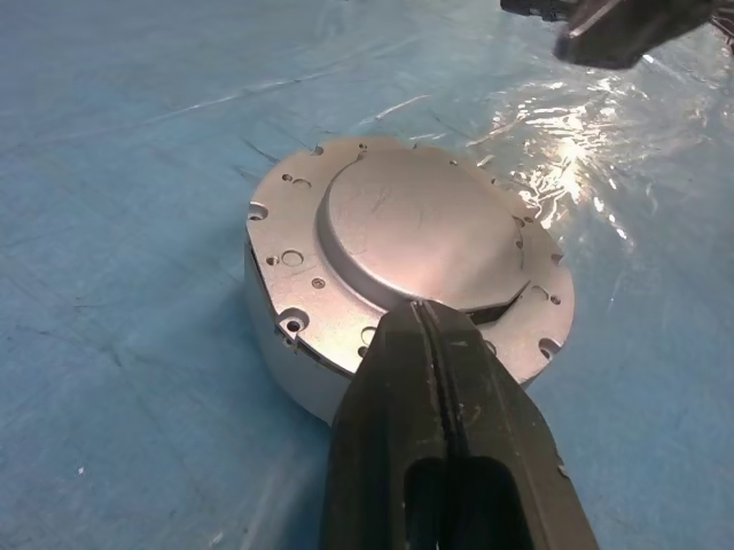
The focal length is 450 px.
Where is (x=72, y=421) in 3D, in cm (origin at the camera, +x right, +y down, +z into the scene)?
(-7.2, 3.5, 11.0)

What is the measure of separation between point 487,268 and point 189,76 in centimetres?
22.0

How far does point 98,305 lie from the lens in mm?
135

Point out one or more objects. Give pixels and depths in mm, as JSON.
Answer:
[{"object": "lid", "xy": [419, 235], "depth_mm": 116}]

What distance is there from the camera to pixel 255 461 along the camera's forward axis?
0.112 meters

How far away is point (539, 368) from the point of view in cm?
10.5

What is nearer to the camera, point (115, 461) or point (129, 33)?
point (115, 461)

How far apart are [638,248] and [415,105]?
0.154 meters

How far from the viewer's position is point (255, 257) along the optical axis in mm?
109

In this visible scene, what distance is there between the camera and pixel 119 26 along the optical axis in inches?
10.77

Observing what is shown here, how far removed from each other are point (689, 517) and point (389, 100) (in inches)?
9.88

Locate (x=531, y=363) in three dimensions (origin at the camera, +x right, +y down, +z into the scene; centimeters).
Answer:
(3.8, 2.0, 10.5)

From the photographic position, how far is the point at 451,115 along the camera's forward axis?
0.290 metres

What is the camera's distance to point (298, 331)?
0.098m

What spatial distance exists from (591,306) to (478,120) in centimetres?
15.9

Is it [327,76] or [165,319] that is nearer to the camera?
[165,319]

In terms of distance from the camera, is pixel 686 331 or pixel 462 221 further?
pixel 686 331

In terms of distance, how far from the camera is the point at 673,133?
1.121 ft
